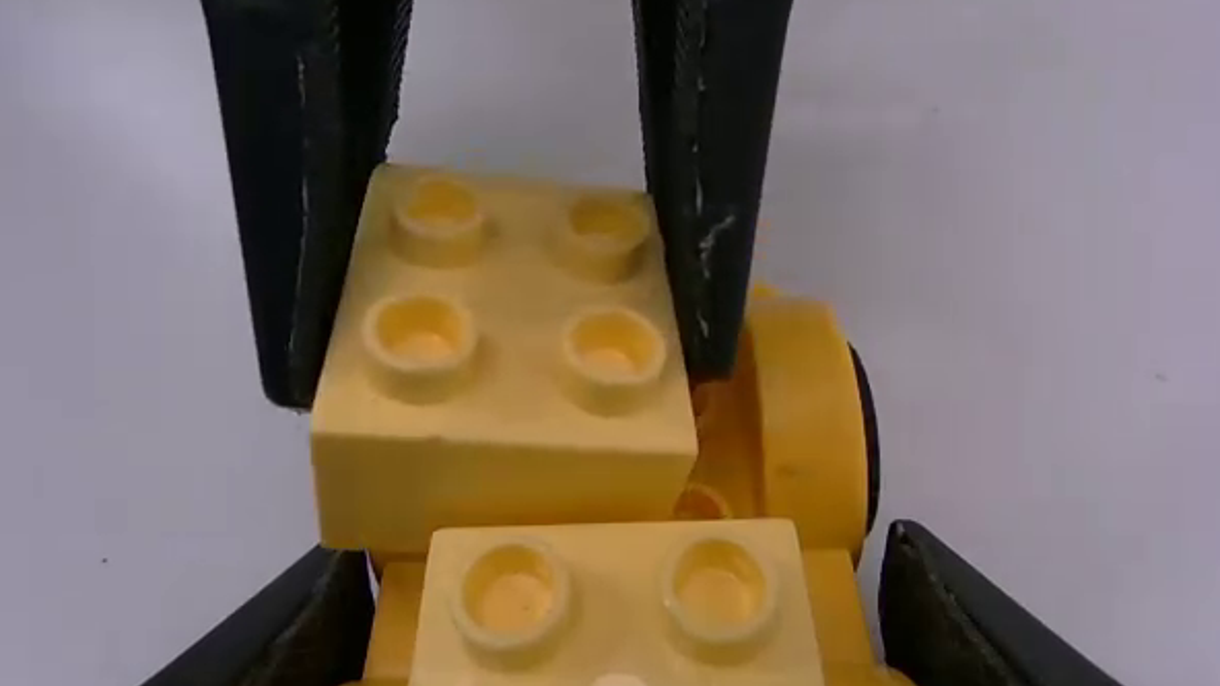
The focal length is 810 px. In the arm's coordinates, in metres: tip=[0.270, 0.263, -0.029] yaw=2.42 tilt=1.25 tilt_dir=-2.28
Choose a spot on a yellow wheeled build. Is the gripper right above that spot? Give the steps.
Yellow wheeled build: at (812, 415)
Going straight down, the gripper lands at: (630, 573)
Error right in the image ≈ 0.021 m
Error up in the image ≈ 0.009 m
Image right, in the arm's axes = (cos(yaw), sin(yaw)) = (cos(2.42), sin(2.42)) = (-0.751, 0.661)
Image up, in the arm's axes = (-sin(yaw), cos(yaw)) = (-0.661, -0.751)
Move = error right * image right + error up * image up = 0.021 * (-0.751, 0.661) + 0.009 * (-0.661, -0.751) = (-0.022, 0.007) m
Target = tip + move = (0.270, 0.263) + (-0.022, 0.007) = (0.248, 0.270) m
Length of the move = sqrt((-0.022)^2 + 0.007^2) = 0.023 m
Lined up (within 0.02 m)? 0.023 >= 0.02, so no
